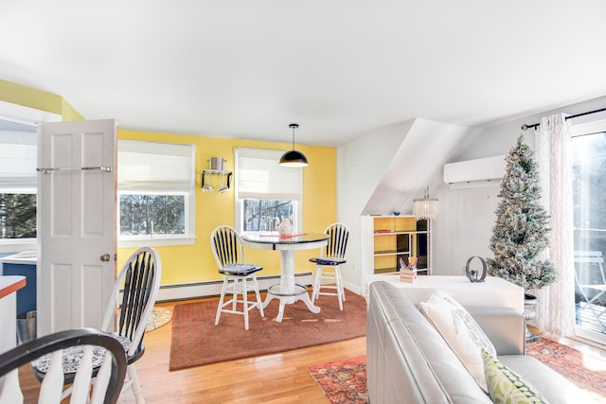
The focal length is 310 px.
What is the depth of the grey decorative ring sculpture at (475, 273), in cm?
226.8
